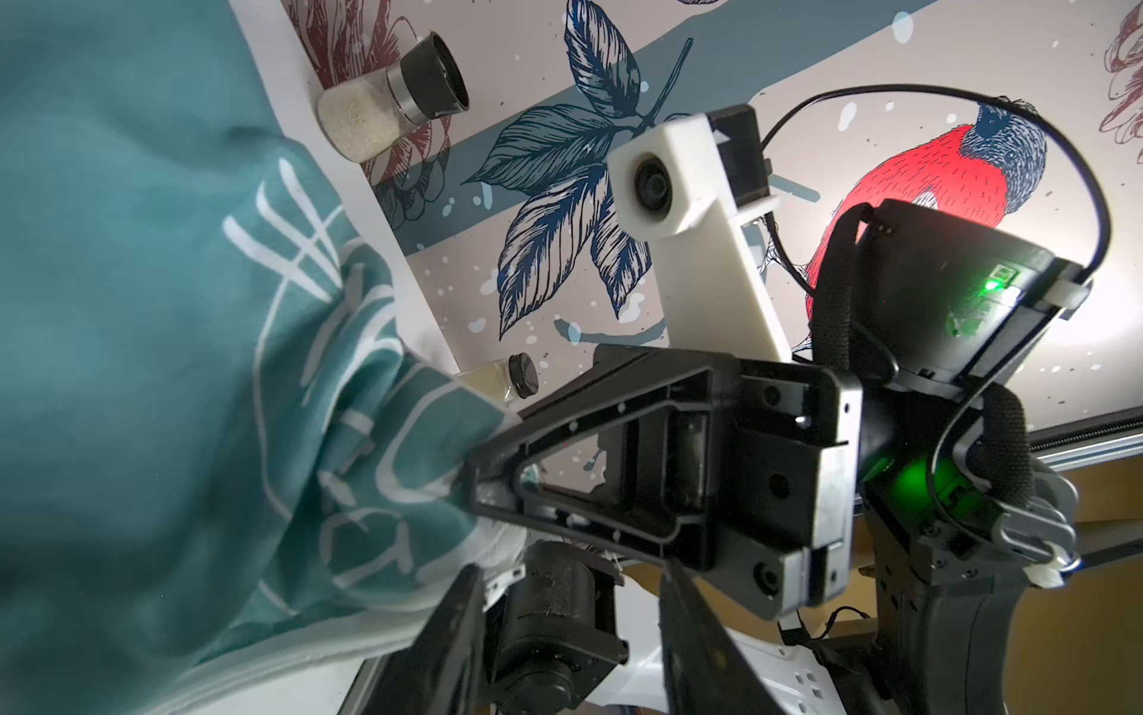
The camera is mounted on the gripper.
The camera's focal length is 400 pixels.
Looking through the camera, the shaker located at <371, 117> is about 38 centimeters away.
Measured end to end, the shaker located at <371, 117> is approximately 14 centimeters.
